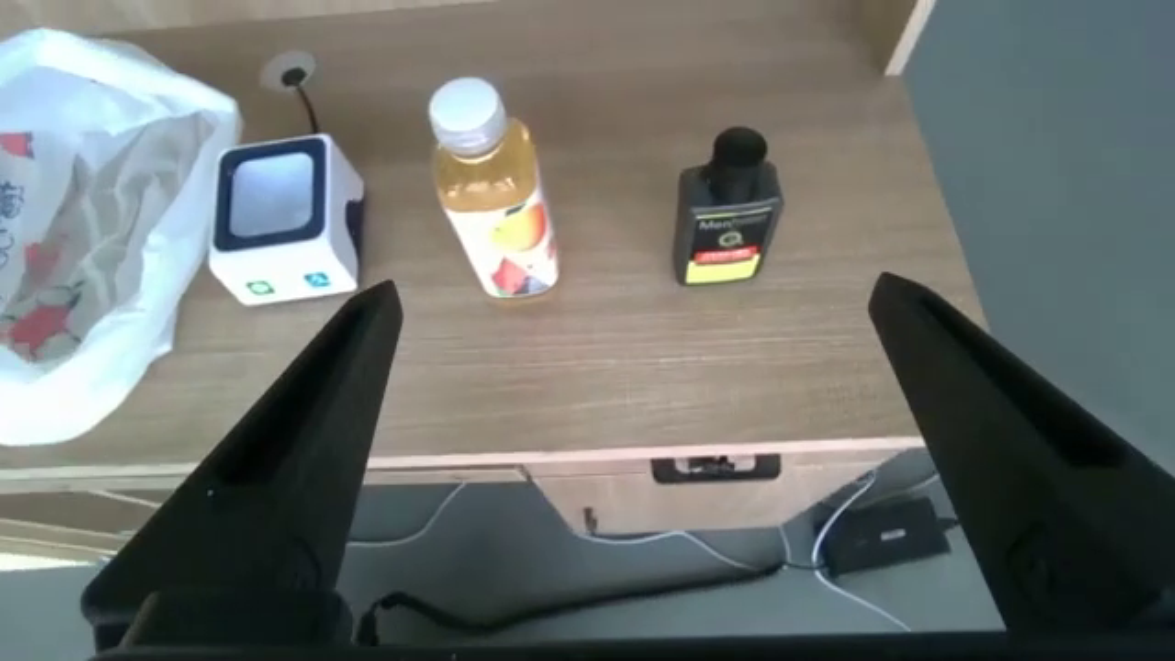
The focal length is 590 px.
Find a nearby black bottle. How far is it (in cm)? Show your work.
Position in the image: (729, 217)
Endpoints: (678, 203), (779, 211)
Apparent size = √((779 − 678)² + (211 − 203)²) = 101 px
Actual size ≈ 6.2 cm
Distance = focal length × actual size / apparent size = 590 × 6.2 / 101 = 36.2 cm
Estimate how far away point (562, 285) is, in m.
0.465
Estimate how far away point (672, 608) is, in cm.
102.0
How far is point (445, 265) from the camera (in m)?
0.483
